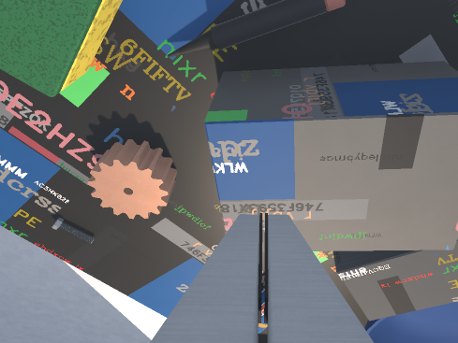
Operator: Measured only along the gripper's pointing direction, how far away from the fingertips is the box at (x=407, y=278) (inches)?
Robot: Approximately 2.0in.
Operator: Relative to the gripper, how far over to the left or right is the bolt (inches)?
Robot: Left 6.1in.
Operator: What forward advance puts the fingertips level with the box at (x=353, y=151) (inches)?
Robot: Approximately 1.8in.
